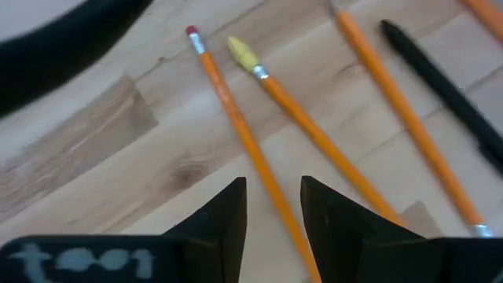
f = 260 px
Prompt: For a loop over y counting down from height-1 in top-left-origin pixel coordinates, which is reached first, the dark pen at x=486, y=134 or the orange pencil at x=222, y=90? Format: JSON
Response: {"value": "the dark pen"}

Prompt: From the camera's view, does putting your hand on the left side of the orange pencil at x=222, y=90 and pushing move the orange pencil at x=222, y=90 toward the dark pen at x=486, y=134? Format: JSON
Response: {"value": "yes"}

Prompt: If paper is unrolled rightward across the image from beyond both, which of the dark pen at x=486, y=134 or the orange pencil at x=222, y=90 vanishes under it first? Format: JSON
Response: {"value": "the orange pencil"}

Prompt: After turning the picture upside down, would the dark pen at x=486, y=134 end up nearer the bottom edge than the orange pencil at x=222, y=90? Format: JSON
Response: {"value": "no"}

